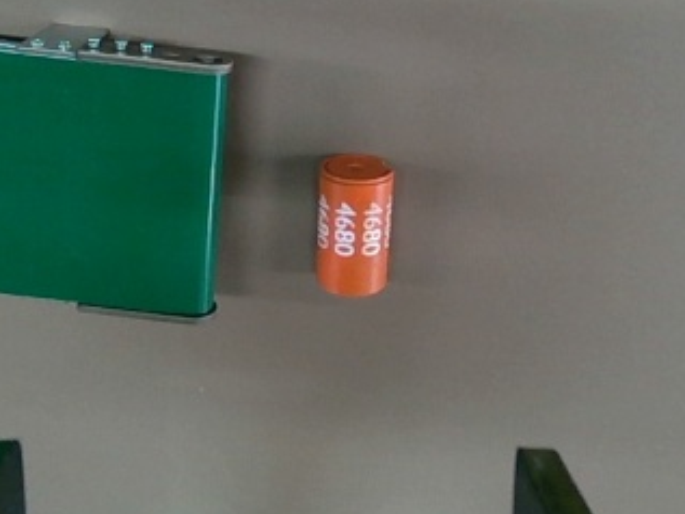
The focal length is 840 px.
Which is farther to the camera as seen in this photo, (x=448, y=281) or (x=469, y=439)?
(x=469, y=439)

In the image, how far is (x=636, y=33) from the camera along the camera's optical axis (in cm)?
49.0

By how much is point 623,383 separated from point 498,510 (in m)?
0.14

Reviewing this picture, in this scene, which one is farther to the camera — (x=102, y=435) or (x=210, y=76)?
(x=102, y=435)

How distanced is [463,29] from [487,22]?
15mm

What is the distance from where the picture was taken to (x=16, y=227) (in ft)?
1.58

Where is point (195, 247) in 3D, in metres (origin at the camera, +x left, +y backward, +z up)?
(0.086, -0.489, 0.006)

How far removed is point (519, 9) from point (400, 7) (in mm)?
71

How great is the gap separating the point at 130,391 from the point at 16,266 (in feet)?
0.52

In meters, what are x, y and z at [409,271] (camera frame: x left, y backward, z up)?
(-0.045, -0.566, -0.008)

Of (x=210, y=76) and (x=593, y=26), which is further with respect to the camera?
(x=593, y=26)

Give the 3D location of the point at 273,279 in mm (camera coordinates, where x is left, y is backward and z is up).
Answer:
(47, -573, -14)

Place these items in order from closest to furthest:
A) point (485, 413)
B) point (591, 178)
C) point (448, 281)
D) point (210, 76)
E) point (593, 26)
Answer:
point (210, 76)
point (593, 26)
point (591, 178)
point (448, 281)
point (485, 413)

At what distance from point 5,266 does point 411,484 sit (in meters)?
0.34

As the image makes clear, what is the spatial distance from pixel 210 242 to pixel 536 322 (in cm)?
23.5

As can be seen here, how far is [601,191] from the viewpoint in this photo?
53.7cm

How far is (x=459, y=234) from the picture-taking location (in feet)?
1.82

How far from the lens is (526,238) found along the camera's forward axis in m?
0.55

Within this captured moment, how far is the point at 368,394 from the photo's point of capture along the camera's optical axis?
61.2 centimetres

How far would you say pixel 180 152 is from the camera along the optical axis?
0.46 m

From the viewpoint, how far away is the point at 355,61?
0.50 meters

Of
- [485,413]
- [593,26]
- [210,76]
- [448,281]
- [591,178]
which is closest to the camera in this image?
[210,76]

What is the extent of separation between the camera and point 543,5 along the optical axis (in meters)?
0.48
